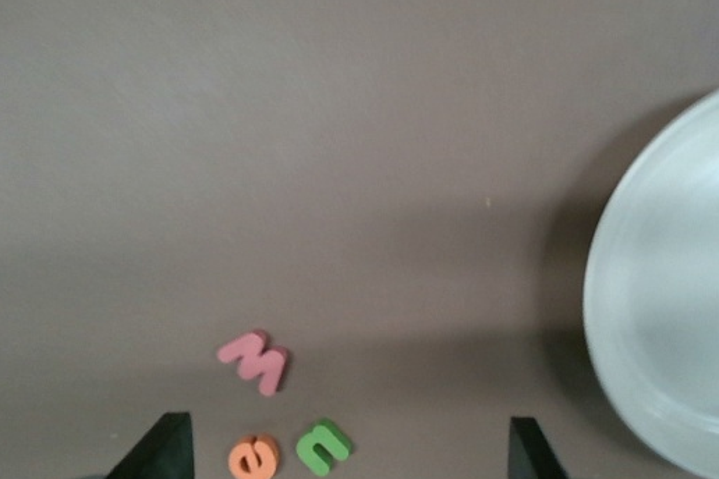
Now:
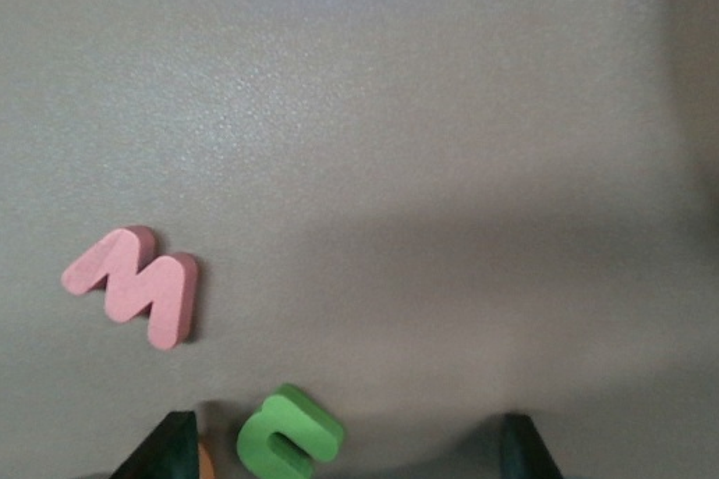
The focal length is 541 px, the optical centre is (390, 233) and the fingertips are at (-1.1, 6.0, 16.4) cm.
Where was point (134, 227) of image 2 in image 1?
[259, 332]
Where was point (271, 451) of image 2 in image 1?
[313, 452]
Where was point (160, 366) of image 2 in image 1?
[261, 403]
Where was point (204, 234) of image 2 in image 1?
[294, 339]
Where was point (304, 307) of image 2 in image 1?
[341, 382]
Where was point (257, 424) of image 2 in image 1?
[308, 438]
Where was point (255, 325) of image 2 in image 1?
[315, 388]
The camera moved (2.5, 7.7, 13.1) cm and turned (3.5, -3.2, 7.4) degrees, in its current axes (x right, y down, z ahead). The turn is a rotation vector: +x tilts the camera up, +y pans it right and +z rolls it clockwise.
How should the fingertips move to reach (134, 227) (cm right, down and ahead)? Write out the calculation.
Same point in image 1: (259, 332)
Lens distortion: small
Corrected for the turn = (259, 332) rotated by (-3.5, 3.2, -7.4) degrees = (305, 379)
Disparity in x = 305 - 134 = 171 px
Pixels from centre = 305 - 390 = -85 px
Depth = (focal length * move right - pixels from centre * move ahead) / disparity = (541 * 2.5 - (-85) * 13.1) / 171 = (1352.5 - (-1113.5)) / 171 = 2466 / 171 = 14.4 cm
Right of the camera = (x - centre x) * depth / focal length = (134 - 390) * 14.4 / 541 = -6.8 cm
Down from the camera = (y - centre y) * depth / focal length = (227 - 233) * 14.4 / 541 = -0.2 cm
Offset = (right, down, depth) - fingertips = (-6.8, -0.2, 14.4) - (-1.1, 6.0, 16.4) = (-5.7, -6.2, -2.0) cm
Between the fingers? no
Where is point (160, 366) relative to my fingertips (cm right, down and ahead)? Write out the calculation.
Same point in image 1: (261, 403)
Lens distortion: small
Corrected for the turn = (261, 403) rotated by (-3.5, 3.2, -7.4) degrees = (315, 452)
Disparity in x = 315 - 160 = 155 px
Pixels from centre = 315 - 390 = -75 px
Depth = (focal length * move right - pixels from centre * move ahead) / disparity = (541 * 2.5 - (-75) * 13.1) / 155 = (1352.5 - (-982.5)) / 155 = 2335 / 155 = 15.1 cm
Right of the camera = (x - centre x) * depth / focal length = (160 - 390) * 15.1 / 541 = -6.4 cm
Down from the camera = (y - centre y) * depth / focal length = (366 - 233) * 15.1 / 541 = 3.7 cm
Offset = (right, down, depth) - fingertips = (-6.4, 3.7, 15.1) - (-1.1, 6.0, 16.4) = (-5.3, -2.3, -1.3) cm
Between the fingers? no
